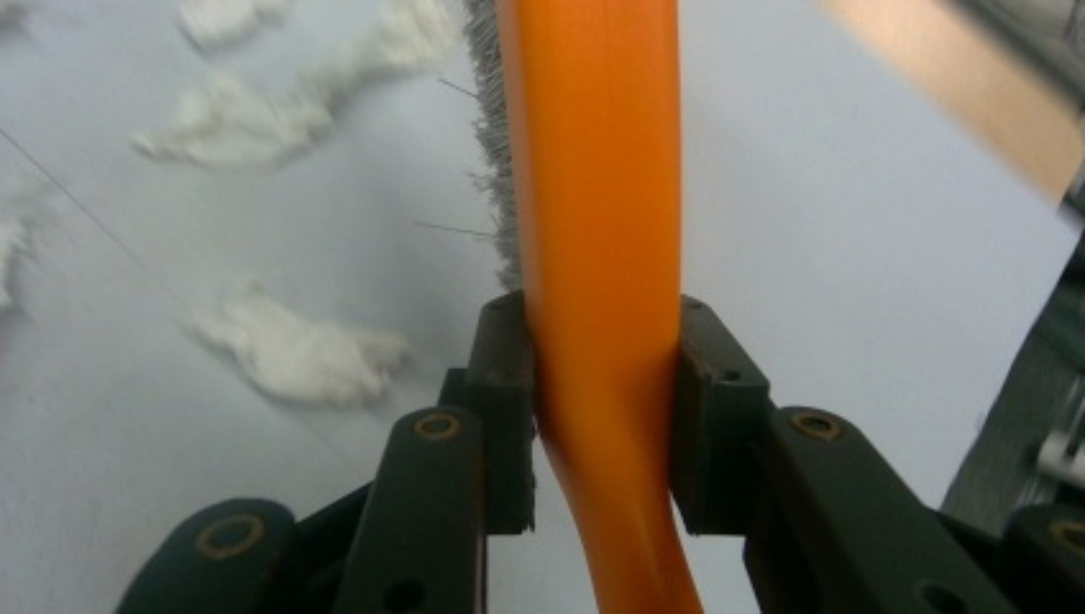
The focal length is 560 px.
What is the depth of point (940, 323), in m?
0.24
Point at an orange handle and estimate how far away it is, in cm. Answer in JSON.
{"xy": [589, 49], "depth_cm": 7.1}
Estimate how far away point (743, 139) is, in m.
0.24
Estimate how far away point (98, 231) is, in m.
0.18
